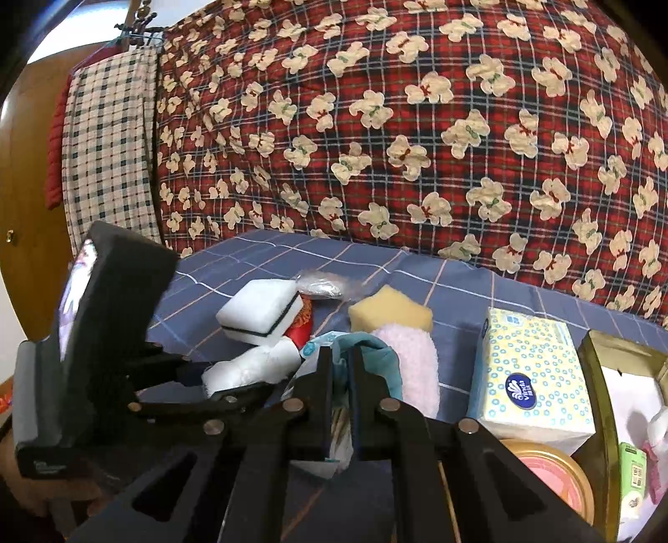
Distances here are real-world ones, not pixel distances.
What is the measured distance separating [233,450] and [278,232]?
1.818 feet

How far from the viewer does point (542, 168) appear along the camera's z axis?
0.26m

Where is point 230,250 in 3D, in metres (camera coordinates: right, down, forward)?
(-0.211, -0.074, 0.475)

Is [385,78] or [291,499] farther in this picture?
[385,78]

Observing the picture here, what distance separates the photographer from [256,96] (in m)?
0.42

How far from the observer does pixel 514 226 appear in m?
0.33

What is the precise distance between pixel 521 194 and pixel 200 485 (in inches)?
17.75

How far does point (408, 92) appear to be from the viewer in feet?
0.98

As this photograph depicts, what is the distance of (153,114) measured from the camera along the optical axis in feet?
1.87

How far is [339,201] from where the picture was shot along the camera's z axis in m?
0.46

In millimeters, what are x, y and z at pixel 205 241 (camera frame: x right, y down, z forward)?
(-424, -148, 738)

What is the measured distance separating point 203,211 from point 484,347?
0.79 metres

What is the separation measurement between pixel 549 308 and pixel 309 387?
380 mm

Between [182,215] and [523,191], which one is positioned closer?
[523,191]

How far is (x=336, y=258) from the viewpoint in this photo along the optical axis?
0.43m

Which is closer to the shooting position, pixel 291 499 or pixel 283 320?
pixel 291 499

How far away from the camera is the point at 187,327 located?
260 millimetres
